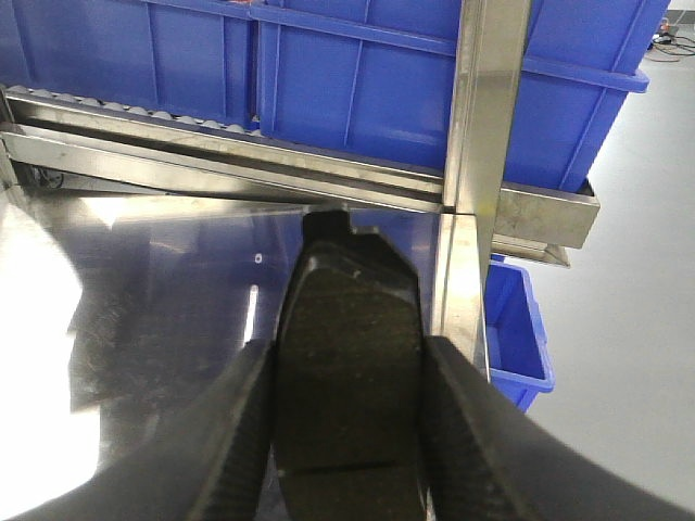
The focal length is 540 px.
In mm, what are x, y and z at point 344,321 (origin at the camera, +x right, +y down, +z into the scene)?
(0, 16, 108)

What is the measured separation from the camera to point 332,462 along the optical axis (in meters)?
0.117

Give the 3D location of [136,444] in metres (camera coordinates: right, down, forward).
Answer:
(-0.150, 0.145, 0.387)

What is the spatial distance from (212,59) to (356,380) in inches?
27.44

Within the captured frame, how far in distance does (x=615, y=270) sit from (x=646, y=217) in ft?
1.295

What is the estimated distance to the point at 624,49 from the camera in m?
0.606

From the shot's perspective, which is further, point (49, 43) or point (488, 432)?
point (49, 43)

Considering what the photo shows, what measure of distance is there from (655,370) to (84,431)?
59.59 inches

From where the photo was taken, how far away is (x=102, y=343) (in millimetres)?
470

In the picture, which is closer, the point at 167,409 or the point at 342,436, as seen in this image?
the point at 342,436

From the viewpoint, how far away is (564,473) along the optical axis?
0.067 metres

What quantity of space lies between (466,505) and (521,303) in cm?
116.7

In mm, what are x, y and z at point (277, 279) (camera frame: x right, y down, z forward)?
(-69, 37, 545)

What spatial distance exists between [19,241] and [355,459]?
611 millimetres

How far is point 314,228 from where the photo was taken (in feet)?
0.366

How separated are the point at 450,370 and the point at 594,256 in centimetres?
192.4

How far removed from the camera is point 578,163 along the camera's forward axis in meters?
0.686

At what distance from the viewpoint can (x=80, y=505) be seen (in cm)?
6.1

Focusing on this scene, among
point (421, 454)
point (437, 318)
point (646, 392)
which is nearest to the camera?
point (421, 454)

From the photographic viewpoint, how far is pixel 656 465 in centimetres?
125.0

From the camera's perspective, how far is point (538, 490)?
2.46 inches

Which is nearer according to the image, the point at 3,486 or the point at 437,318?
the point at 3,486

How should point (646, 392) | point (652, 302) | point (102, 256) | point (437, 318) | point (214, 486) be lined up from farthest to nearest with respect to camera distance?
1. point (652, 302)
2. point (646, 392)
3. point (102, 256)
4. point (437, 318)
5. point (214, 486)
